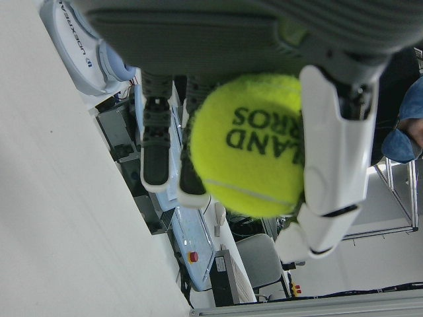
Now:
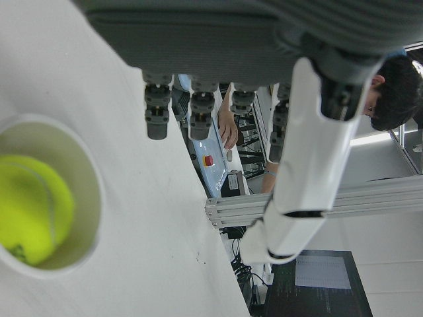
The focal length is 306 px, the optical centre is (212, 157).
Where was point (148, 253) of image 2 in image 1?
out of view
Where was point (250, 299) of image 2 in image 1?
out of view
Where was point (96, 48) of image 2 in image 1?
[80, 228]
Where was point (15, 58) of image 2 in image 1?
[9, 289]
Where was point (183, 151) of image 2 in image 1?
[164, 274]
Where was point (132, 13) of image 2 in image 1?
on the gripper
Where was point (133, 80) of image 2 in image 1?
[114, 235]
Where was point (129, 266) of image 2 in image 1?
out of view
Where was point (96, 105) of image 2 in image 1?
[79, 285]
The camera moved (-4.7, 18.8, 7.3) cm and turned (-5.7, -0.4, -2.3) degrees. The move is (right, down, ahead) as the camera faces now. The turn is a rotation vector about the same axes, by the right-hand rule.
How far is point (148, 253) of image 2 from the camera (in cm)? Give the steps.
Match in image 1: out of view, so can't triangulate
Depth ~ 42.3 cm
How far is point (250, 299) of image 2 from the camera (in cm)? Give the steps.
Match in image 1: out of view, so can't triangulate
Depth ~ 110.4 cm
